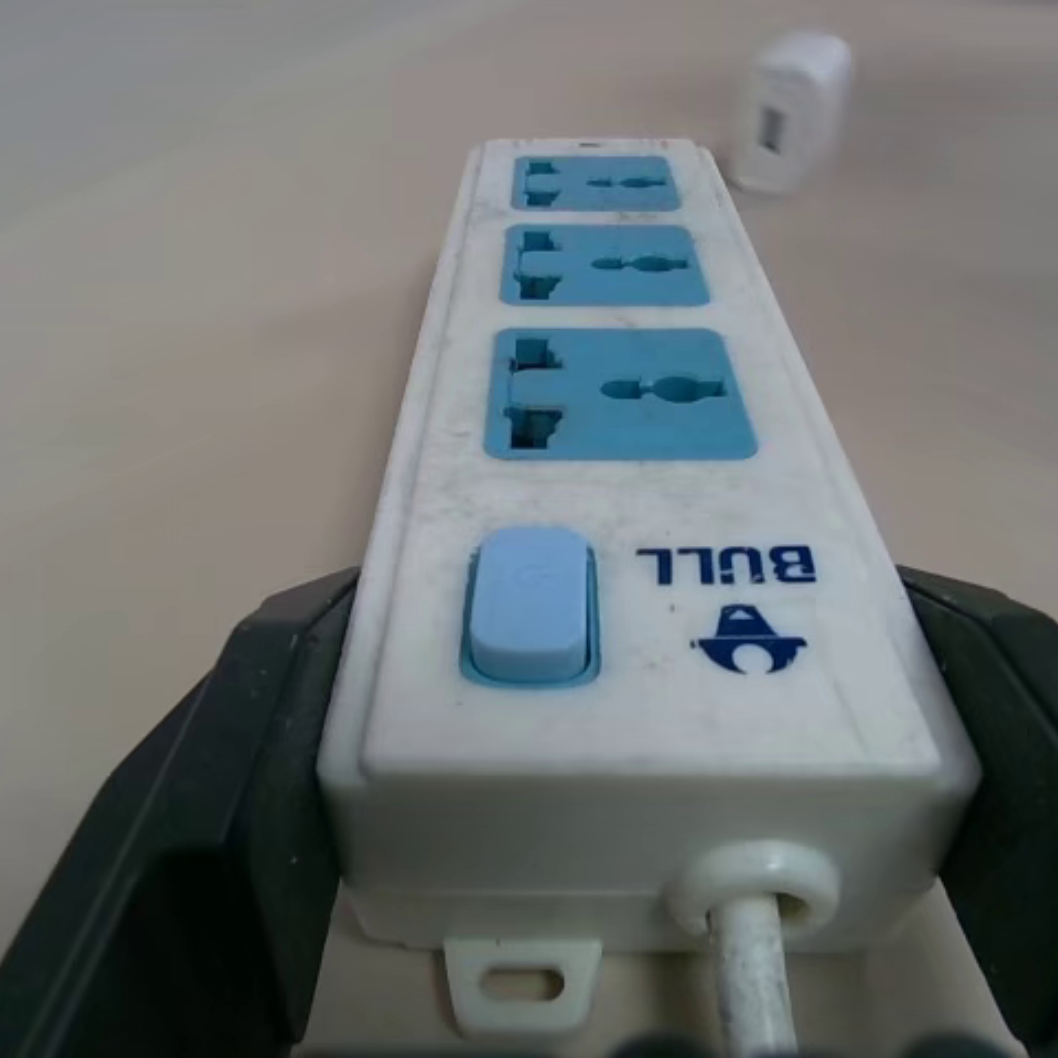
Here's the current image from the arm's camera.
the blue switch width across (inches):
0.4
the blue switch depth estimate (inches):
3.1
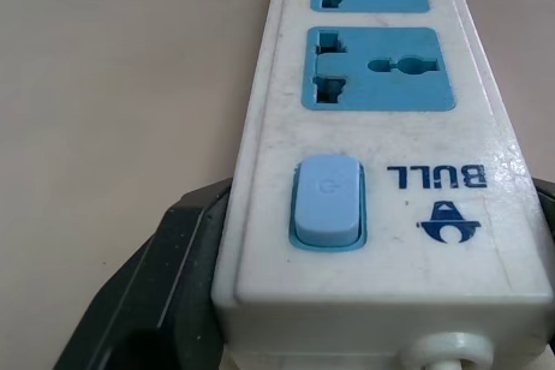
the switch width across (inches):
0.4
the switch depth estimate (inches):
3.1
